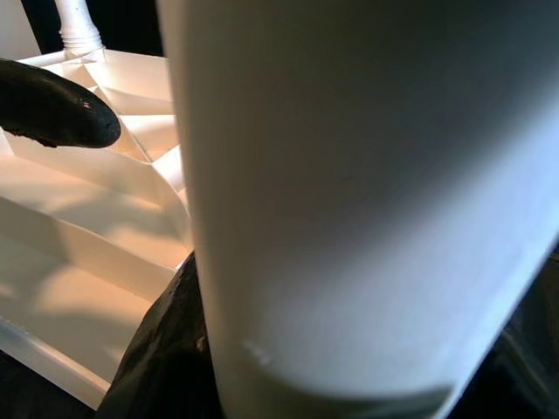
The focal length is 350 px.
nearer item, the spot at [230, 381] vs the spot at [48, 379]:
the spot at [230, 381]
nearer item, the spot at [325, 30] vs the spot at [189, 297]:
the spot at [325, 30]
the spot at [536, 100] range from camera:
4 cm
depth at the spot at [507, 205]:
5 cm
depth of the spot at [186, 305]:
6 cm
